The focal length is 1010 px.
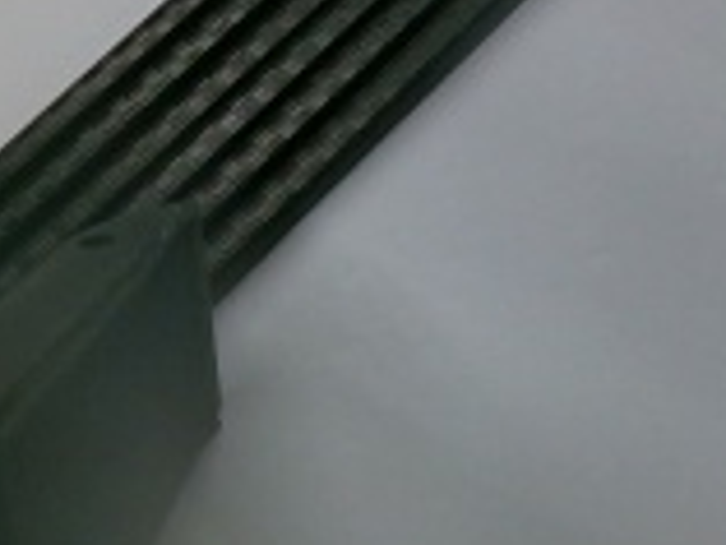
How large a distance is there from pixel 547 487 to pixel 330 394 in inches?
0.95

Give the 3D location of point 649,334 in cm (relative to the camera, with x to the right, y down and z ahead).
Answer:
(3.0, 0.7, 10.4)

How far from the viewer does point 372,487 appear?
0.336ft

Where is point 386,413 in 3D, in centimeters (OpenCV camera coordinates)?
(0.3, 1.4, 10.5)

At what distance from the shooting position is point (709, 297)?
0.10 meters

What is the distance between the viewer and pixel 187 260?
8.8 cm

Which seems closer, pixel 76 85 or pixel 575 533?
pixel 575 533

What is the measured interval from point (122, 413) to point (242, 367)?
3.3 centimetres

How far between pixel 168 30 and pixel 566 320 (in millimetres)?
61

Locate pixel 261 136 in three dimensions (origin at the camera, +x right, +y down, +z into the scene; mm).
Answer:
(-11, -16, 119)

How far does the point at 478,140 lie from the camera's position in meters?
0.12

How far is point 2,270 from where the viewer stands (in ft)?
0.38

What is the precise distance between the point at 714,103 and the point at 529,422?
1.75 inches

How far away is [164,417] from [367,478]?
1.03 inches

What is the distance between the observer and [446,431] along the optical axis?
103 millimetres

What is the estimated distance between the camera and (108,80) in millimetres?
124

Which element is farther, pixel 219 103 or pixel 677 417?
pixel 219 103

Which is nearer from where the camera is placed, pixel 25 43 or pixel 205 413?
pixel 205 413

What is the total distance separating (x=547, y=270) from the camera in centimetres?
10.9

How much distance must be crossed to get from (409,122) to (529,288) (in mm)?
26

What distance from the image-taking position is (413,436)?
104 millimetres
